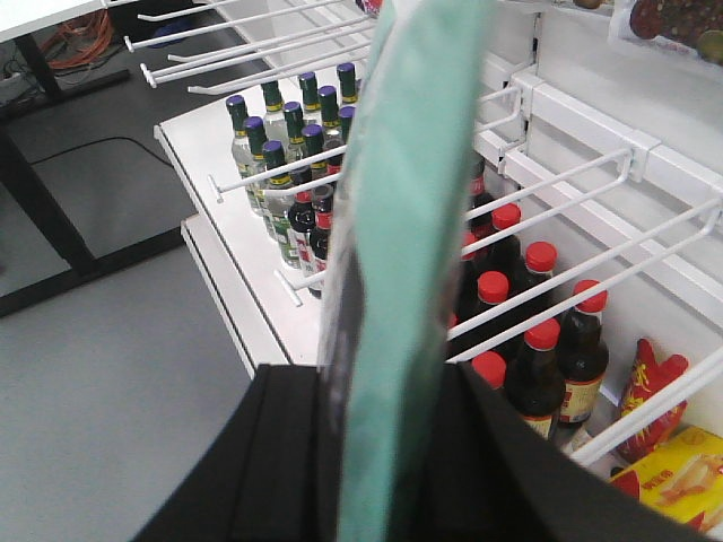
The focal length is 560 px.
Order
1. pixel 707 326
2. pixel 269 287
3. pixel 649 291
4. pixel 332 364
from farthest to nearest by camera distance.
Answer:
pixel 269 287
pixel 649 291
pixel 707 326
pixel 332 364

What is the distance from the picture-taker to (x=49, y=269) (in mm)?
1725

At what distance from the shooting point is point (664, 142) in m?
0.48

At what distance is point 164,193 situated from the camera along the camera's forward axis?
75.45 inches

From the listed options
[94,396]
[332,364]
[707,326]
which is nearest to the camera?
[332,364]

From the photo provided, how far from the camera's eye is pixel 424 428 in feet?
0.28

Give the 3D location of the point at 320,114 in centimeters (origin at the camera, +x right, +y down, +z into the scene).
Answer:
(-6.7, -22.7, 94.3)

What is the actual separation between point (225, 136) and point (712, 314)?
101.6 centimetres

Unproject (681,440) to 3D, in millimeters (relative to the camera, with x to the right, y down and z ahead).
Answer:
(341, 205, 593)

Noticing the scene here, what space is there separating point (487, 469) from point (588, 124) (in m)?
0.49

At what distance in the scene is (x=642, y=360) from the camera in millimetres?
596

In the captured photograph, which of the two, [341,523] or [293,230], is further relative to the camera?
[293,230]

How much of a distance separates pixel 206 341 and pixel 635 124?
1.22 metres

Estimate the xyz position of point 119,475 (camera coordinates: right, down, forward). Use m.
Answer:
(-0.537, 0.509, 1.249)

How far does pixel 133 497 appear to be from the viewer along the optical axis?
1.21 metres

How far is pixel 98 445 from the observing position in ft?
4.29

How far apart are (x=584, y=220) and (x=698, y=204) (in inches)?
5.60

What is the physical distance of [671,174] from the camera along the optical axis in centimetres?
45.7

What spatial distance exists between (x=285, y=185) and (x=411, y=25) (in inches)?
29.96

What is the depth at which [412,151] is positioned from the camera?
69 mm

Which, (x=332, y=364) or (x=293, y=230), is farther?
(x=293, y=230)

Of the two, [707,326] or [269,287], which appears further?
[269,287]
